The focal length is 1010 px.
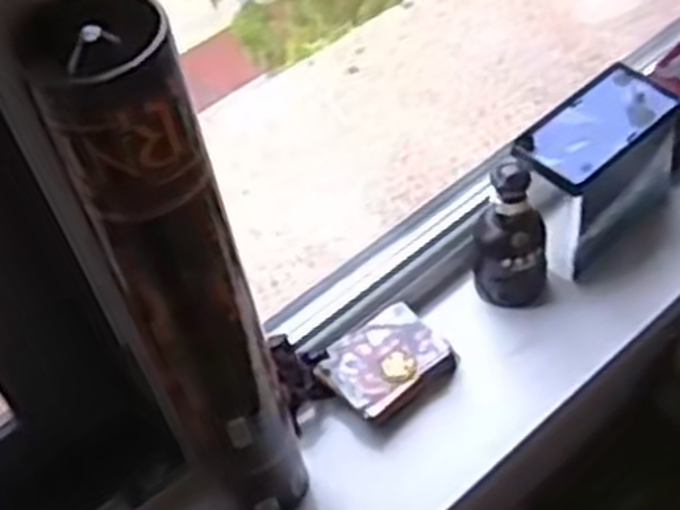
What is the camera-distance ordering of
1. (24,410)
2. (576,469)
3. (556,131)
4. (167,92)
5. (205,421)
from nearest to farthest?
1. (167,92)
2. (205,421)
3. (24,410)
4. (556,131)
5. (576,469)

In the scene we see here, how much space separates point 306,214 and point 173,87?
43.8 centimetres

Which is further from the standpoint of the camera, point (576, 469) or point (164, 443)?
point (576, 469)

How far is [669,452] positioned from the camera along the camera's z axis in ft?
3.125

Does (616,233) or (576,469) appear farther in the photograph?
(576,469)

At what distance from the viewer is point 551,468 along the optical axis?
95.5cm

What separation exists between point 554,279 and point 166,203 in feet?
1.397

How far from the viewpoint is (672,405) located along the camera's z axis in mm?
964

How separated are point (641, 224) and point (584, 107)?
0.390ft

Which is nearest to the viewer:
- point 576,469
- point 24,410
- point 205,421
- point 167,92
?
point 167,92

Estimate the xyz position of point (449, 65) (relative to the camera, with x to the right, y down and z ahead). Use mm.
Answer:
(115, -193, 1046)

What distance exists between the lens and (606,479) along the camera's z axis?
950 mm

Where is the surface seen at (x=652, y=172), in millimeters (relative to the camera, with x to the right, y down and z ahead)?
(262, -70, 825)

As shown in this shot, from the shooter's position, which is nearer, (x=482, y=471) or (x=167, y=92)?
(x=167, y=92)

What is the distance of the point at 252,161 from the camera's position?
0.976 meters

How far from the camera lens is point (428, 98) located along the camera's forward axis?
1.019 meters

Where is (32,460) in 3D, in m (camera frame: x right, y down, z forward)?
(-0.206, 0.141, 0.710)

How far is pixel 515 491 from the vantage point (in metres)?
0.947

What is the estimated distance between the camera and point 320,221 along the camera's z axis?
89.6cm

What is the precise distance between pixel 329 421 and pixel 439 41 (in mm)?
463

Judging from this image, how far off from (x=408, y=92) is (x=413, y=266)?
29.9 centimetres

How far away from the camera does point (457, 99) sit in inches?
39.64

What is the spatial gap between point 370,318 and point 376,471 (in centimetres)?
12.0
